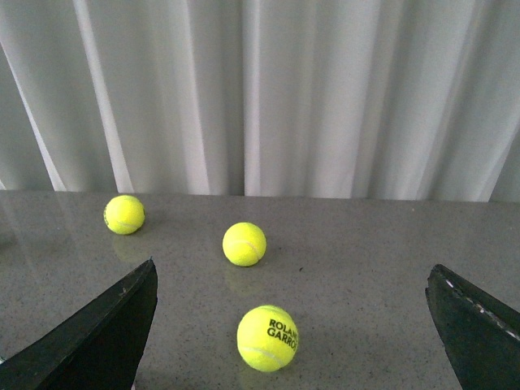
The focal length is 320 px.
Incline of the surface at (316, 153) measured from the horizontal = 87 degrees
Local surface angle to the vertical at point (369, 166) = 2 degrees
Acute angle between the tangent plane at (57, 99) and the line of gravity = 5 degrees
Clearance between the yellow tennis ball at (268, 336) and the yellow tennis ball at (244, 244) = 12.9 centimeters
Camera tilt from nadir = 61 degrees
